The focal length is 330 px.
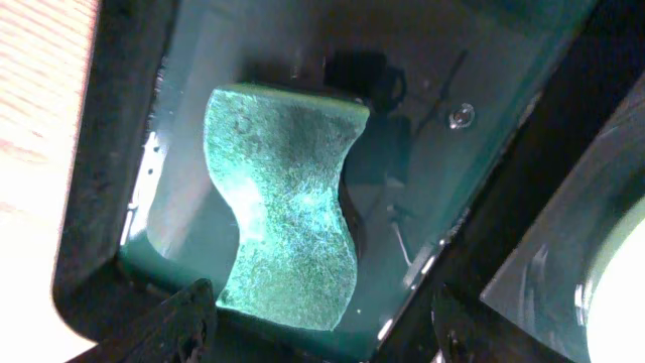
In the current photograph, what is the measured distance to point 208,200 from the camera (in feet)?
0.602

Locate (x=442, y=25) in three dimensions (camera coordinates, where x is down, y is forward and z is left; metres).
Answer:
(-0.071, 0.147, -0.053)

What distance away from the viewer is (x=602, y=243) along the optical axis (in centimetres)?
17.1

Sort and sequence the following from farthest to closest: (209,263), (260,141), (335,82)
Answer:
1. (209,263)
2. (335,82)
3. (260,141)

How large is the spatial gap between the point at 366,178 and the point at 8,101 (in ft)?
0.651

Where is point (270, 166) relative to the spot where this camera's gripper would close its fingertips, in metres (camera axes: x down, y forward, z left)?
(-0.040, 0.045, 0.022)

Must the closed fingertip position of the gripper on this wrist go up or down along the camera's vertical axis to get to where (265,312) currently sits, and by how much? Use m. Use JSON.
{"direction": "down", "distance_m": 0.033}

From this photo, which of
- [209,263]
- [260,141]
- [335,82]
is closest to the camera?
[260,141]

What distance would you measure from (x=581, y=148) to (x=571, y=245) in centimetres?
7.6

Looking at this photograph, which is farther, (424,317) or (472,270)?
(424,317)

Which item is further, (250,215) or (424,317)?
(424,317)

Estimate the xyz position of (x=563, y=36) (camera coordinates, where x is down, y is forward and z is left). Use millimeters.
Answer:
(-65, 144, -107)

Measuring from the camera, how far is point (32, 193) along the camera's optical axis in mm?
193

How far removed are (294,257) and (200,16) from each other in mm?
123

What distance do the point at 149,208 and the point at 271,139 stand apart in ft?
0.327

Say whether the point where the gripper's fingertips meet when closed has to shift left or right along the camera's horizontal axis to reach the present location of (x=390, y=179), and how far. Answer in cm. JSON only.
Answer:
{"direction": "right", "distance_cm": 3.5}

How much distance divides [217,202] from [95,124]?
69 millimetres

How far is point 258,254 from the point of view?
0.158 metres

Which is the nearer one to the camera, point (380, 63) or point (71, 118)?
point (380, 63)

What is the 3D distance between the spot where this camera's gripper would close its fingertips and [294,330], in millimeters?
128

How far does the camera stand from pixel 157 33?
0.491 ft

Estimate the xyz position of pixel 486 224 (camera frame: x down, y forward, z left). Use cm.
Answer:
(2.1, 16.0, -8.0)

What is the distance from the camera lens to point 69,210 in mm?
148

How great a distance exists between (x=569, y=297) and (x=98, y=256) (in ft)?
0.875

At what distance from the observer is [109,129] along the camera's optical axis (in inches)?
5.84

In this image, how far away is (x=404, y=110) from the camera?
159 mm

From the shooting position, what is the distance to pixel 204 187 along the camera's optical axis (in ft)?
0.594
